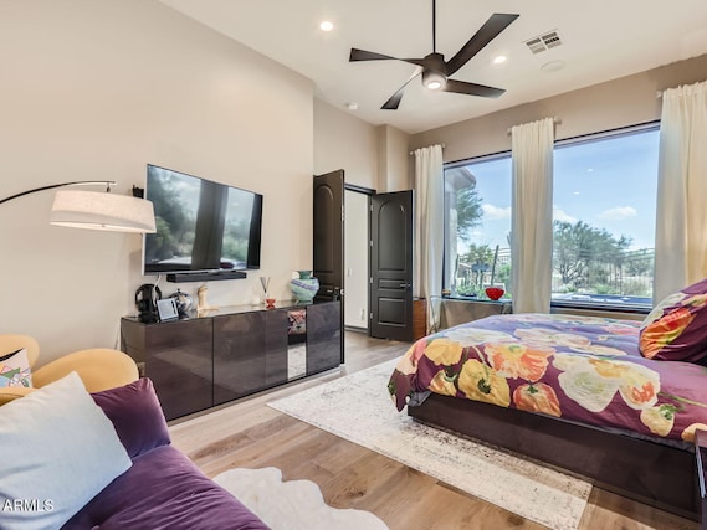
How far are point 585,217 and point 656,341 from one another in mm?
3038

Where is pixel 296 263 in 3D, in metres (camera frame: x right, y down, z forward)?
(-0.67, -0.02, 4.40)

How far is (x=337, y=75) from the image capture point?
436 cm

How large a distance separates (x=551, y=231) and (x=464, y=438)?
3.27m

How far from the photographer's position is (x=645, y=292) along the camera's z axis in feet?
14.1

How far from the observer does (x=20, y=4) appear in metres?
2.53

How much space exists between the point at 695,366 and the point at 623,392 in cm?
48

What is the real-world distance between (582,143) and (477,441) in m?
4.11

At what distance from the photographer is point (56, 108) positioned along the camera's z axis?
2.68 metres

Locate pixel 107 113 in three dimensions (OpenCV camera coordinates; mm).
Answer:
(-1896, -1170, 2911)

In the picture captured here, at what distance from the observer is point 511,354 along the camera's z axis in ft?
7.54

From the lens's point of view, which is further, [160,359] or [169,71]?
[169,71]

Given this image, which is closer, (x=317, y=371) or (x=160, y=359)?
(x=160, y=359)

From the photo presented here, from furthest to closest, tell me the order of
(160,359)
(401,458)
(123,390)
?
(160,359)
(401,458)
(123,390)

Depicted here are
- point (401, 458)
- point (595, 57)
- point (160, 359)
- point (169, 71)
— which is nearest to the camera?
point (401, 458)

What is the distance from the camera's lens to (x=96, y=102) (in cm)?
286

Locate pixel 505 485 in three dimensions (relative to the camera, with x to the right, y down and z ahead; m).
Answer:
(0.83, 1.22, 2.03)

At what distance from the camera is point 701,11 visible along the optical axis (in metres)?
3.19

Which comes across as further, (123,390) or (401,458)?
(401,458)

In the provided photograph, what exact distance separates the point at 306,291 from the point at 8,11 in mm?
3043

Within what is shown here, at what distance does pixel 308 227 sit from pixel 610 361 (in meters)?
3.34

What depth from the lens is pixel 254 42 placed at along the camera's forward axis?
3775 millimetres

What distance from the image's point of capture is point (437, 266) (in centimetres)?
588
